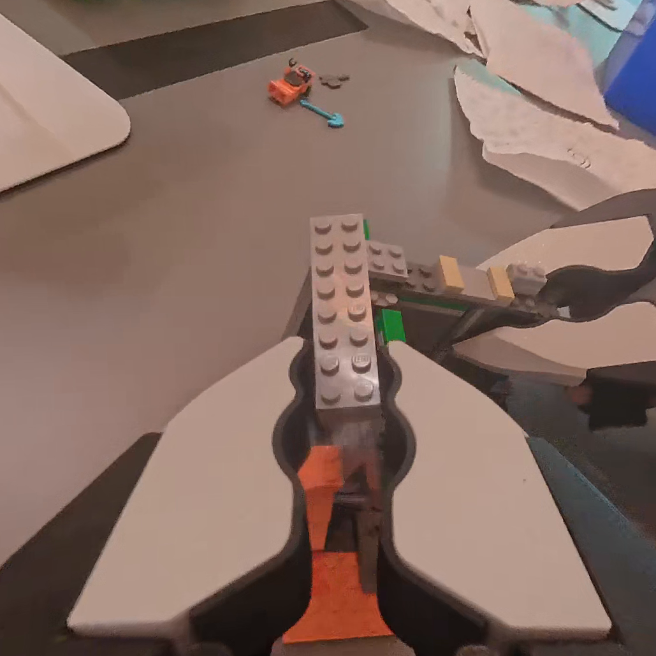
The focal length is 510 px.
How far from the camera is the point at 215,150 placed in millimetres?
341

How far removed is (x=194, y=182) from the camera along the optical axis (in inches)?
12.46

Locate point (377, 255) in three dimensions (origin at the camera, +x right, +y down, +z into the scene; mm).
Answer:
(20, -25, 193)

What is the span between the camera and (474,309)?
0.692 ft

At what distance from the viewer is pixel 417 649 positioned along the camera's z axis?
6.9 centimetres

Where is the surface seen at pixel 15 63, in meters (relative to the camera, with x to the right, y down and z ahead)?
(-0.176, -0.147, 0.323)

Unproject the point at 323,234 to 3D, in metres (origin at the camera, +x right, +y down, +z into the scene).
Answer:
(0.000, -0.026, 0.155)

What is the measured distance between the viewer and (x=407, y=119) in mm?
446

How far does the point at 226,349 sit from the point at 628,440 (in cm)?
24.4

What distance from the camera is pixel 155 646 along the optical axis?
0.189 feet

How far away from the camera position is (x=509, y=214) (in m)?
0.407

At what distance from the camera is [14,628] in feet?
0.195

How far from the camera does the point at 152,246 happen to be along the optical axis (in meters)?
0.277
